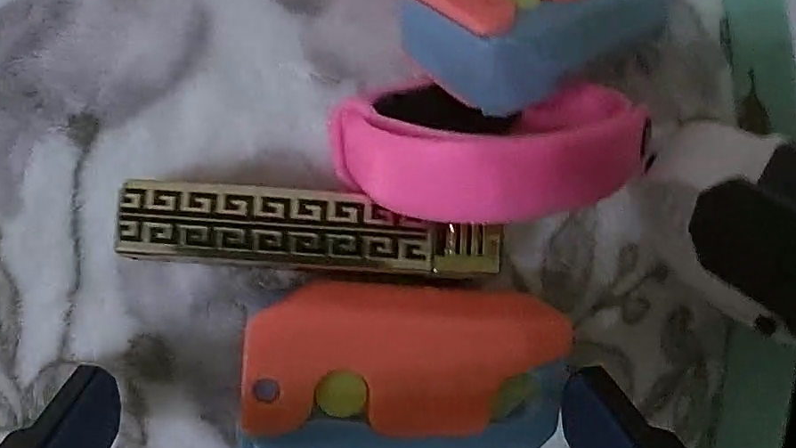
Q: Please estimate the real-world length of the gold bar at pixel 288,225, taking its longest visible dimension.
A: About 8.0 cm.
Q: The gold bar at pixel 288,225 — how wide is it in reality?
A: I'd estimate 1.6 cm.
